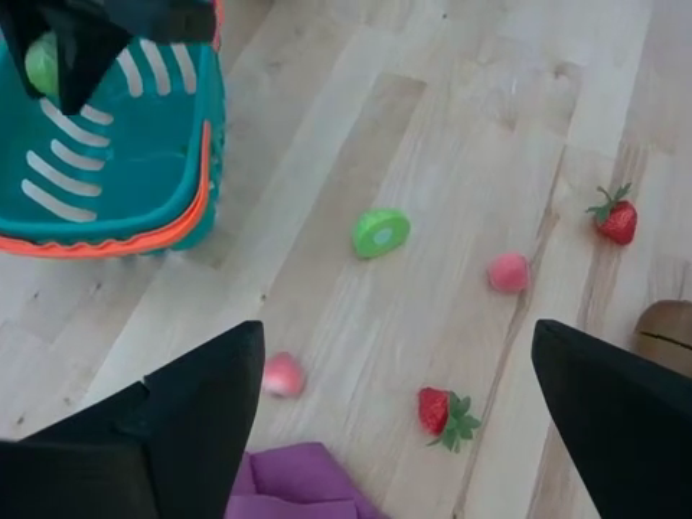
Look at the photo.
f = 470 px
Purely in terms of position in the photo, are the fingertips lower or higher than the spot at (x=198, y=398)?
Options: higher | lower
higher
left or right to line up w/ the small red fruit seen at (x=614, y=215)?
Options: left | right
right
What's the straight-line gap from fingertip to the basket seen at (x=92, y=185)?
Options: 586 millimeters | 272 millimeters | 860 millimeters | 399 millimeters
399 millimeters
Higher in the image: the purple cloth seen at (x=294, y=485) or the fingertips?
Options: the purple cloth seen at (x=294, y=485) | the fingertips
the fingertips
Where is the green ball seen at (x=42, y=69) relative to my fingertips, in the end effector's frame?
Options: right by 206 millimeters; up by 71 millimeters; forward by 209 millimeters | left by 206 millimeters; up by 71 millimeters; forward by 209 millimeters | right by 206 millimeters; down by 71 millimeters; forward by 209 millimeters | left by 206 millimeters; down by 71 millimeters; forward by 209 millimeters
left by 206 millimeters; up by 71 millimeters; forward by 209 millimeters
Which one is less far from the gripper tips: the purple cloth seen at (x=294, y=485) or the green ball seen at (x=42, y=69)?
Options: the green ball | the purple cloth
the purple cloth
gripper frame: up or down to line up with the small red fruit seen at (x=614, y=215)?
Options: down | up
down
